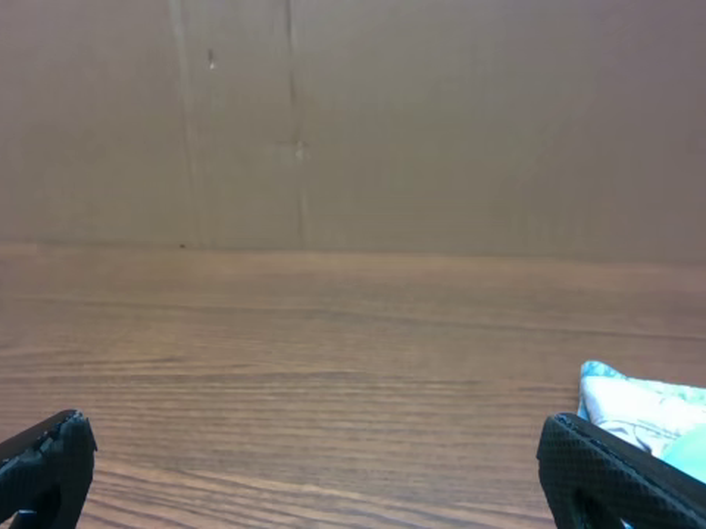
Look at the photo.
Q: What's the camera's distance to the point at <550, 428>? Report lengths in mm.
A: 95 mm.
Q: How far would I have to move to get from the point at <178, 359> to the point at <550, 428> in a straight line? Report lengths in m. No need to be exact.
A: 0.40 m.
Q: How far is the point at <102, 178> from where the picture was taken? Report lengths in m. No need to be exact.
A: 0.65 m.
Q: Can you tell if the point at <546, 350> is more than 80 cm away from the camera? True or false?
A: False.
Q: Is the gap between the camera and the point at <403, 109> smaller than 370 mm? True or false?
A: False.
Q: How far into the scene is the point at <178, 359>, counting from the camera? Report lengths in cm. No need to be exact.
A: 43 cm.
